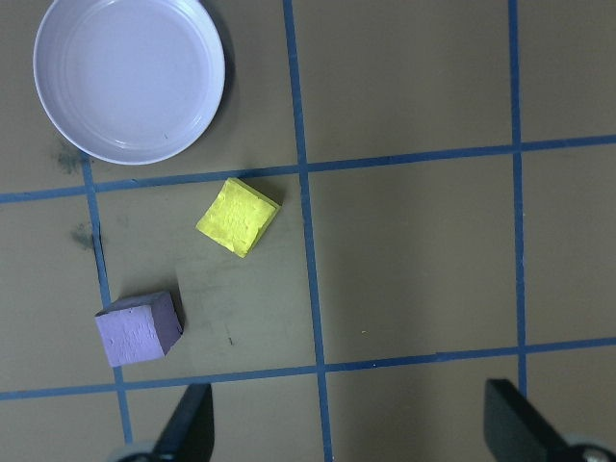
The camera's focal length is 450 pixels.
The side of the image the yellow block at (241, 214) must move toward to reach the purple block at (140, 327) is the left.
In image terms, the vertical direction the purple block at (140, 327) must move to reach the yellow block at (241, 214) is up.
